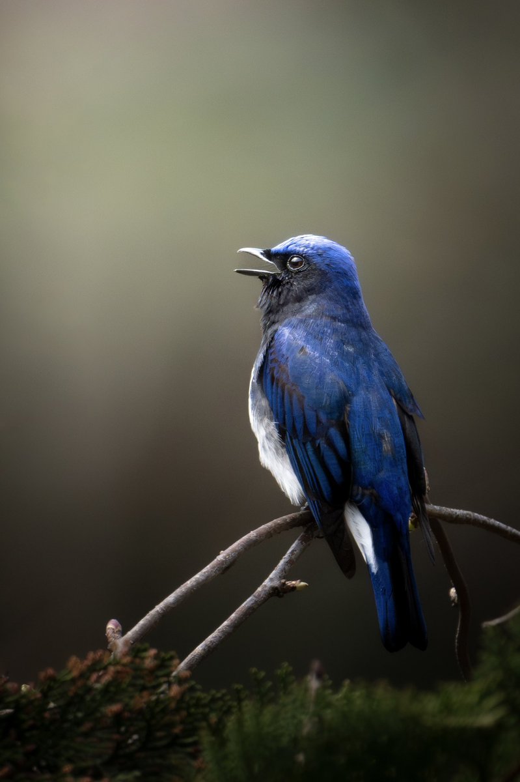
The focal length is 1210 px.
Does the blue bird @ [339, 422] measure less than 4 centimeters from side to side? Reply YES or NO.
NO
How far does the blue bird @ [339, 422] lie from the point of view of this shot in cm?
47.5
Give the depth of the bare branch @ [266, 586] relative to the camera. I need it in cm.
36.7
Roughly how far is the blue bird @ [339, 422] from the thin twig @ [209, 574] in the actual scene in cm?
14.0
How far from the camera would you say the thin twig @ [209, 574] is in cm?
34.9
